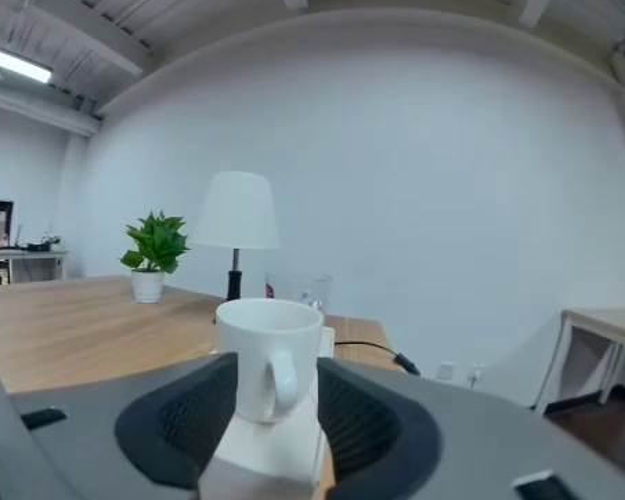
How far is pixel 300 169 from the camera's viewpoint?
1.171m

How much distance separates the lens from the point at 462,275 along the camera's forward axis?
99.7cm

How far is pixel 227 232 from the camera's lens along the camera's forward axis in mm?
384

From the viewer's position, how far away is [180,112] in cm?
137.6

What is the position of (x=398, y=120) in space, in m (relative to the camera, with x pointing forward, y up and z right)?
(1.051, 0.715, 0.500)

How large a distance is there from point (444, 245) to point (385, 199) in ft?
1.266

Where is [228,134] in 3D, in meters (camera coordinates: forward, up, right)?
(1.273, 0.816, -0.558)

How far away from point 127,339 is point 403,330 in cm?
117.1

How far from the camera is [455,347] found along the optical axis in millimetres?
993

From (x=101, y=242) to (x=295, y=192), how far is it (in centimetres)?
231.5

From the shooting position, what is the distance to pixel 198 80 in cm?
133.8

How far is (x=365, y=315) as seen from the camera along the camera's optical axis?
1.097m

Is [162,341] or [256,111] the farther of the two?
[256,111]

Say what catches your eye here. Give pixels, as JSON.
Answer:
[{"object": "clear glass", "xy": [313, 294]}, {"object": "white mug", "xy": [271, 355]}, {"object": "white box", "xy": [264, 474]}]

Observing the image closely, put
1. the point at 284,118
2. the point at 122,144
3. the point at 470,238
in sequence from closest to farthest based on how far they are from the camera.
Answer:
the point at 470,238 < the point at 284,118 < the point at 122,144

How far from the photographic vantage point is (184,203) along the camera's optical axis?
4.465 feet

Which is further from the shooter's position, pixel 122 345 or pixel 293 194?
pixel 293 194

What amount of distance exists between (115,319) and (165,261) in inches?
8.93
